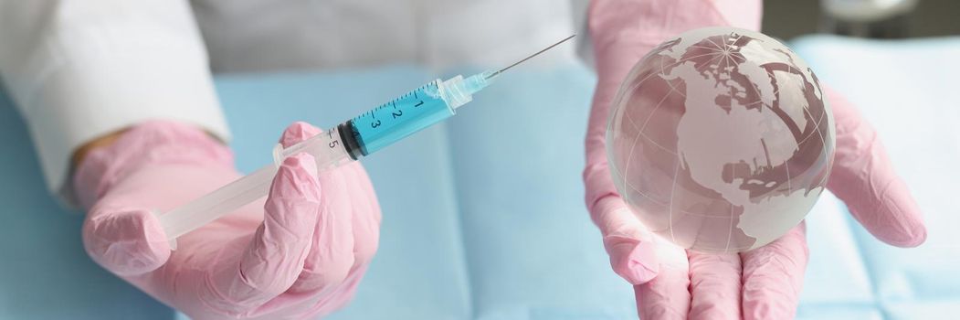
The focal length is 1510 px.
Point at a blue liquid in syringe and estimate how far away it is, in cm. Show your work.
Pixel: (399, 118)
Endpoints: (347, 144), (443, 99)
Apparent size = √((443 − 347)² + (144 − 99)²) = 106 px
Real size ≈ 3.8 cm
Distance from the camera = focal length × real size / apparent size = 1510 × 3.8 / 106 = 54.1 cm
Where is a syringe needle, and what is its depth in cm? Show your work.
Pixel: (529, 57)
Endpoints: (484, 78), (576, 34)
Apparent size = √((576 − 484)² + (78 − 34)²) = 102 px
Real size ≈ 3.6 cm
Distance from the camera = focal length × real size / apparent size = 1510 × 3.6 / 102 = 53.3 cm
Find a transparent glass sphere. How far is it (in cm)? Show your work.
Pixel: (720, 140)
Endpoints: (608, 157), (831, 121)
Apparent size = √((831 − 608)² + (157 − 121)²) = 226 px
Real size ≈ 7.6 cm
Distance from the camera = focal length × real size / apparent size = 1510 × 7.6 / 226 = 50.8 cm
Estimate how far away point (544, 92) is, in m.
0.771
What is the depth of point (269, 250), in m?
0.536
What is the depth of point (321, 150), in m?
0.561
